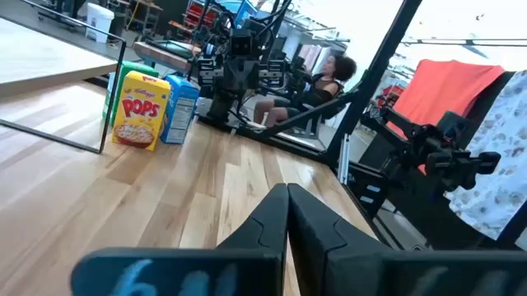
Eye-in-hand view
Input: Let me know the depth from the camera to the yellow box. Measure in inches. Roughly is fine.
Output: about 18 inches
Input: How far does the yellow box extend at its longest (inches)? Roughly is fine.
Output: about 5 inches
